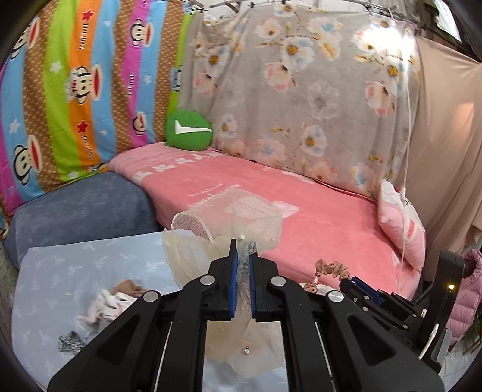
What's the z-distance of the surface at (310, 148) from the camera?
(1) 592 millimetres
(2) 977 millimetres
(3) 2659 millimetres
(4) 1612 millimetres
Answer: 2
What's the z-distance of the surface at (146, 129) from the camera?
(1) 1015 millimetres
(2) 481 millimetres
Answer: 1
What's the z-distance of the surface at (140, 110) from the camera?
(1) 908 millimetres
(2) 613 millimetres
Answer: 1
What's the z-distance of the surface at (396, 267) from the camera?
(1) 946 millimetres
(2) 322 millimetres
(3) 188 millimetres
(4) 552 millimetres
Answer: 4
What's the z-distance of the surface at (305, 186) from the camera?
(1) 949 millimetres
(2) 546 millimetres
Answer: 1
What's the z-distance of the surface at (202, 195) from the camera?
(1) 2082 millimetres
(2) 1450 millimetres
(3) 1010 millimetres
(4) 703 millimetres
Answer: 4
